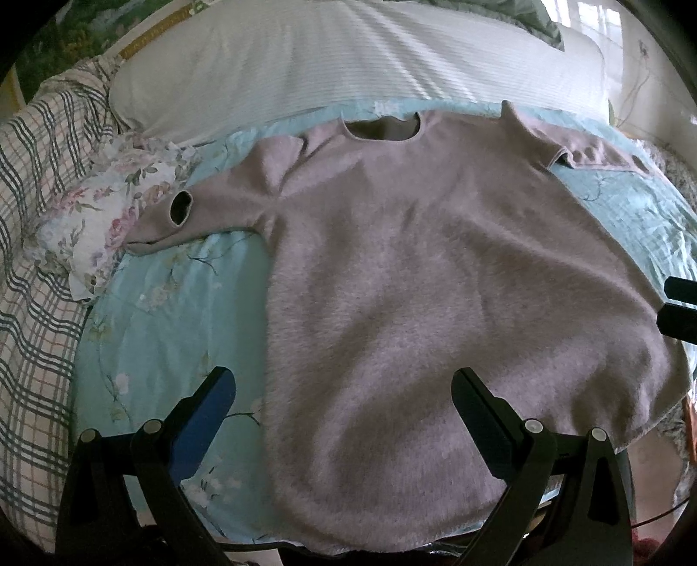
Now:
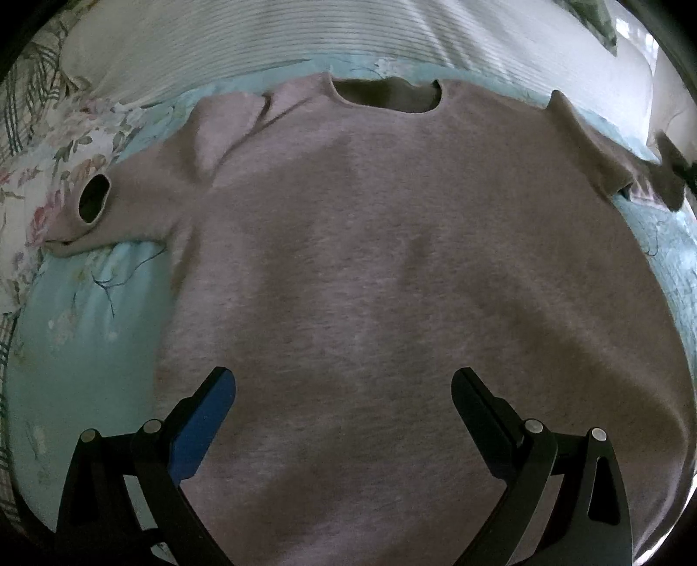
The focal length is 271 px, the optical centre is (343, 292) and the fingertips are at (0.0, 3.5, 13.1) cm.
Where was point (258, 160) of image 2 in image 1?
[309, 179]
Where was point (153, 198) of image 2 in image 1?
[236, 204]
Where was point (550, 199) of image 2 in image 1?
[498, 180]
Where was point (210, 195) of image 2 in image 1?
[281, 200]
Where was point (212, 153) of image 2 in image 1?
[276, 176]
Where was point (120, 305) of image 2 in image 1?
[221, 269]
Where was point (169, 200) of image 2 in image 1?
[252, 204]
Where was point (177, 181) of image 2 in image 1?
[252, 194]
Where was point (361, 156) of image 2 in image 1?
[372, 171]
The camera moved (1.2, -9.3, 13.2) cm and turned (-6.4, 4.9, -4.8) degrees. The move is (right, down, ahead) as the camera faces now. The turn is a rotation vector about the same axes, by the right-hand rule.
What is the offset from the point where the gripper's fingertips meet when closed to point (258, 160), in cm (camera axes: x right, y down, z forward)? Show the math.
Same point in image 1: (309, 179)
Lens distortion: too large to triangulate
Depth by eye: about 21.1 cm
Right of the camera: about -7.5 cm
Down from the camera: about -11.6 cm
From the fingertips = (right, down, depth) - fingertips = (-7.5, -11.6, 21.1) - (0.0, 3.5, 13.1) = (-7.5, -15.1, 8.0) cm
Between the fingers? no
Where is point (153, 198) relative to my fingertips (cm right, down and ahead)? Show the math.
Same point in image 1: (236, 204)
Lens distortion: too large to triangulate
Depth by eye: about 21.7 cm
Right of the camera: about -19.6 cm
Down from the camera: about -9.7 cm
From the fingertips = (right, down, depth) - fingertips = (-19.6, -9.7, 21.7) - (0.0, 3.5, 13.1) = (-19.6, -13.2, 8.6) cm
Between the fingers? no
